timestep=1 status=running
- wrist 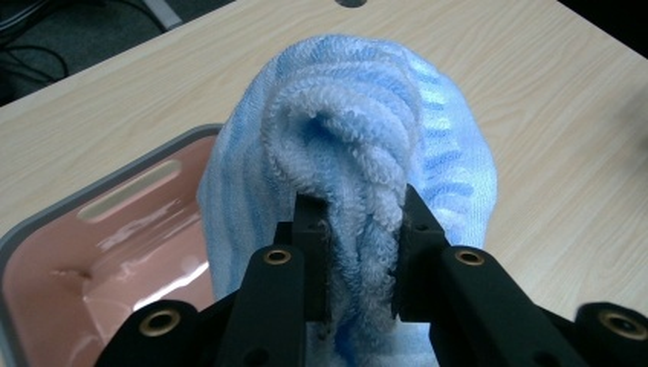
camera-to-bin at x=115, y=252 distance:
11.6 inches.
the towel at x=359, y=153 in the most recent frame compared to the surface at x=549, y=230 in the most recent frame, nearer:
The towel at x=359, y=153 in the most recent frame.
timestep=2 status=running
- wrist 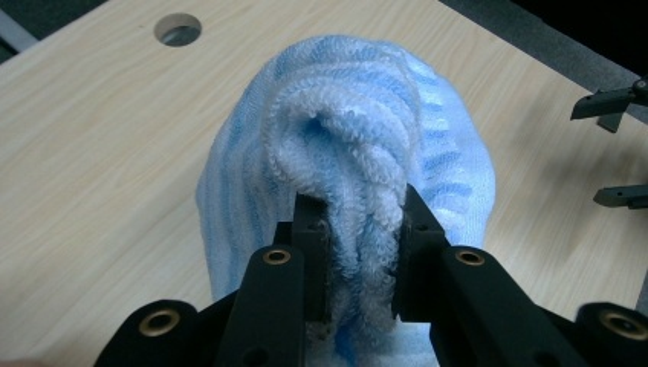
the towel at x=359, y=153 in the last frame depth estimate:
3.3 inches.
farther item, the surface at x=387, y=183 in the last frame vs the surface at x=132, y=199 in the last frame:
The surface at x=132, y=199 in the last frame.
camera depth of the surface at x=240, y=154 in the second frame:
5.0 inches.
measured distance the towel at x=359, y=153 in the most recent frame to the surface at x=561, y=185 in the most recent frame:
13.3 inches.
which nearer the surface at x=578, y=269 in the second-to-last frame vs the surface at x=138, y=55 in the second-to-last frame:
The surface at x=578, y=269 in the second-to-last frame.
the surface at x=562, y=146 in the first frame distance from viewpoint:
15.1 inches.
